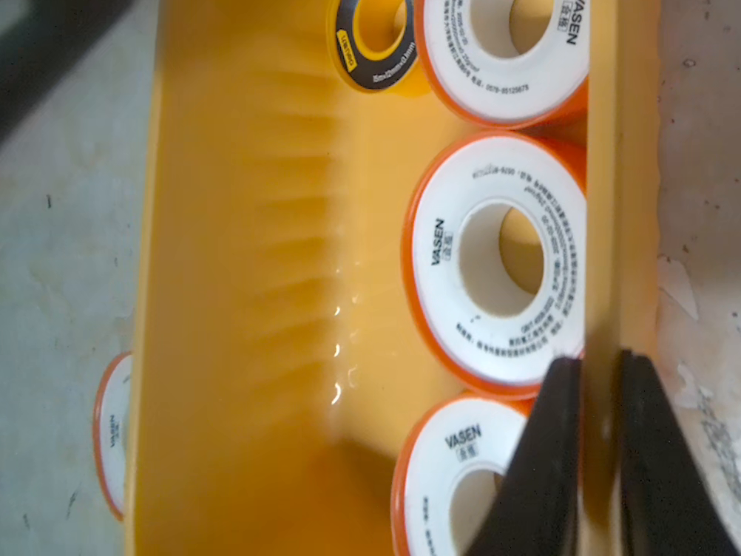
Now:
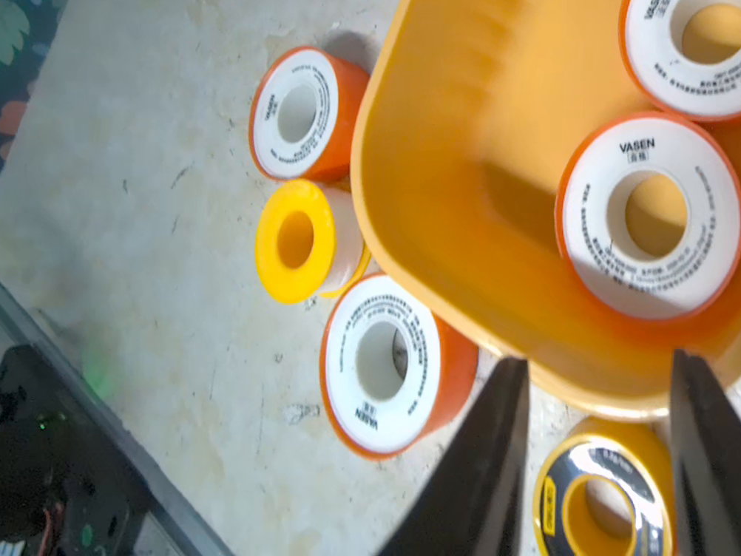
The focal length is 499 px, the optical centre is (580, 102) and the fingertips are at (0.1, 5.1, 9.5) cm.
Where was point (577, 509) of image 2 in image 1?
out of view
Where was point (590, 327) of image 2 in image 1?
out of view
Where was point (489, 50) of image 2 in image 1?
[301, 318]
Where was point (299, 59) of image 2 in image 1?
[126, 367]
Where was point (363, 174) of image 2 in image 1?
out of view
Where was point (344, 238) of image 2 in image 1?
out of view
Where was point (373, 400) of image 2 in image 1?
out of view
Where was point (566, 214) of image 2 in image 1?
[411, 539]
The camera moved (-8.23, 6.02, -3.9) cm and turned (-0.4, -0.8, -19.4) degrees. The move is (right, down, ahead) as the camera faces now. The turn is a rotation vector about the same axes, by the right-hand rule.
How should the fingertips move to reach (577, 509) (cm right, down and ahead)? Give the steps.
Same point in image 1: out of view, so can't triangulate
Depth by eye ≈ 18.9 cm
Right of the camera ≈ -0.2 cm
Down from the camera ≈ 14.5 cm
Offset = (right, down, depth) - fingertips = (-0.2, 14.5, 18.9) - (0.1, 5.1, 9.5) = (-0.3, 9.4, 9.4) cm
Would closing now pinch that exact spot? no
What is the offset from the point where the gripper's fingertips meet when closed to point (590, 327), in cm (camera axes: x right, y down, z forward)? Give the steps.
Same point in image 1: out of view, so can't triangulate
Depth by eye ≈ 18.2 cm
Right of the camera ≈ 0.3 cm
Down from the camera ≈ 7.7 cm
Offset = (right, down, depth) - fingertips = (0.3, 7.7, 18.2) - (0.1, 5.1, 9.5) = (0.2, 2.6, 8.7) cm
Would closing now pinch that exact spot? no
